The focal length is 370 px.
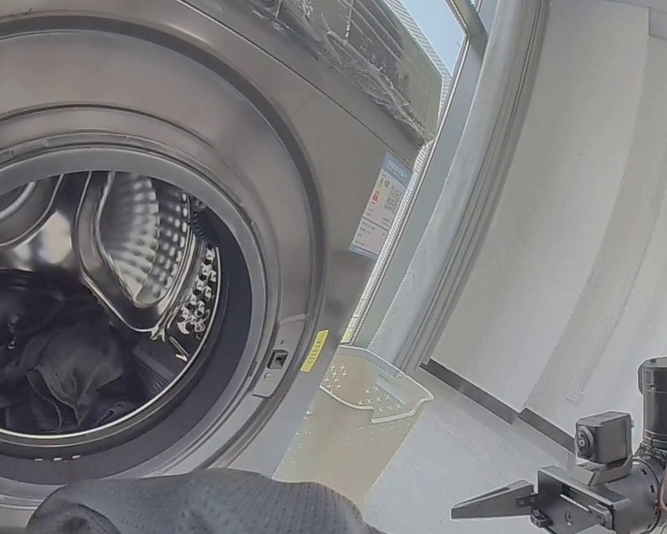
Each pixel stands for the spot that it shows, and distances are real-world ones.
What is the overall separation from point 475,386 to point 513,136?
154.9 centimetres

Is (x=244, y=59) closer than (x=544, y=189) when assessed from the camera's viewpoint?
Yes

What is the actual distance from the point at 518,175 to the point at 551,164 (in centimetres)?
22.4

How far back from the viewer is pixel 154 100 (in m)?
0.204

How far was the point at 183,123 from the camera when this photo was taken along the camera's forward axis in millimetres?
225

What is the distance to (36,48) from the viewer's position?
141 mm

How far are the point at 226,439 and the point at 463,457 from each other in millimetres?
1419

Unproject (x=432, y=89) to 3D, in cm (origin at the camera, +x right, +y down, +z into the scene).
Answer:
(11.7, -19.8, 41.2)

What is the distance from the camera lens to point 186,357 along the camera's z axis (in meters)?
0.395

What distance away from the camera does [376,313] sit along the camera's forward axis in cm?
217.0

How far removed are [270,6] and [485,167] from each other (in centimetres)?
207.4

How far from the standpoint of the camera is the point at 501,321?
2316mm

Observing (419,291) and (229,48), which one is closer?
(229,48)

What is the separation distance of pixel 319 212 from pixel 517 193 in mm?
2362

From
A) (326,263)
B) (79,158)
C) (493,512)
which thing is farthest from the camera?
(326,263)

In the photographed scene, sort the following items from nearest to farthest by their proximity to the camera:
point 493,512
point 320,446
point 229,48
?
1. point 229,48
2. point 493,512
3. point 320,446

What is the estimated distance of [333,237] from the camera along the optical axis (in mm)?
374

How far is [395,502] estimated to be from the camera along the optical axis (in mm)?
977

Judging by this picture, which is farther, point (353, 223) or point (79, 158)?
point (353, 223)

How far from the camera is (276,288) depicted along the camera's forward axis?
1.156ft

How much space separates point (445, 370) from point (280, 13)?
8.207ft

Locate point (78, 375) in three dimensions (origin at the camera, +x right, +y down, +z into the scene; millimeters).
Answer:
(-265, 113, 318)

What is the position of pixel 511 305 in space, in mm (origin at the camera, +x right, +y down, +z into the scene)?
(1115, 215, 2300)
